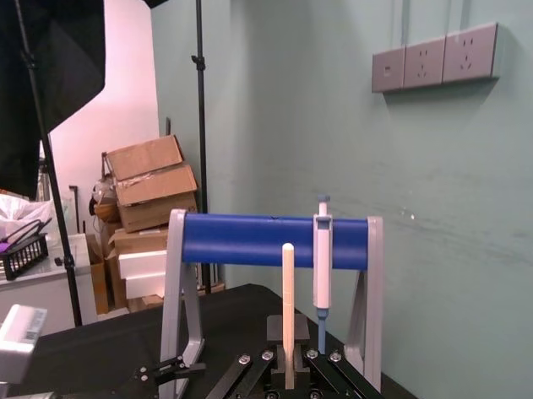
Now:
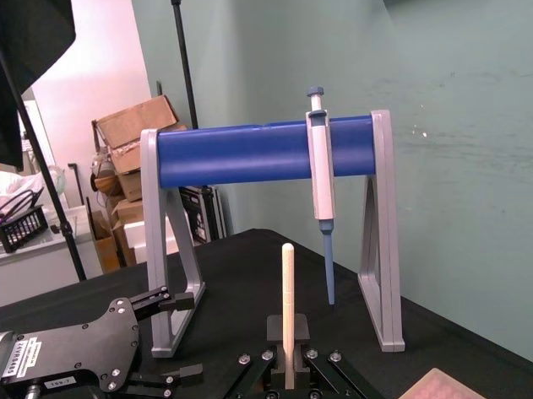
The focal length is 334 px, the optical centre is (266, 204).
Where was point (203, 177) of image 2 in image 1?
[220, 256]
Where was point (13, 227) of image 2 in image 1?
[16, 254]
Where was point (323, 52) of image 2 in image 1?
[328, 128]
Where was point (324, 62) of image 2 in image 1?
[328, 136]
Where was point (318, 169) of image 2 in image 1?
[319, 264]
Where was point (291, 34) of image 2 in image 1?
[301, 105]
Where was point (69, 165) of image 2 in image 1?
[70, 187]
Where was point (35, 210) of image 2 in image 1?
[39, 238]
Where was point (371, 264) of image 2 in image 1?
[356, 339]
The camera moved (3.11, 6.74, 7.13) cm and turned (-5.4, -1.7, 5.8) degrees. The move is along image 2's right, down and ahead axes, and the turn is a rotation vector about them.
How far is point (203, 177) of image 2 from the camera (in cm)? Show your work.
Match in image 1: (220, 256)
Lens distortion: small
Corrected for the turn = (220, 256) rotated by (5.4, 1.7, -5.8) degrees = (234, 228)
Disparity in y = 228 - 177 = 51 px
Pixels from centre = 228 - 204 = 24 px
Depth = (focal length · move down - pixels from centre · move ahead) / disparity = (334 · 6.74 - 24 · 7.13) / 51 = (2251.16 - 171.12) / 51 = 2080.04 / 51 = 40.8 cm
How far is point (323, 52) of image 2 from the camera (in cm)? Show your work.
Match in image 1: (328, 128)
Lens distortion: small
Corrected for the turn = (328, 128) rotated by (5.4, 1.7, -5.8) degrees = (330, 87)
Disparity in y = 87 - 52 = 35 px
Pixels from centre = 87 - 204 = -117 px
Depth = (focal length · move down - pixels from centre · move ahead) / disparity = (334 · 6.74 - (-117) · 7.13) / 35 = (2251.16 - (-834.21)) / 35 = 3085.37 / 35 = 88.2 cm
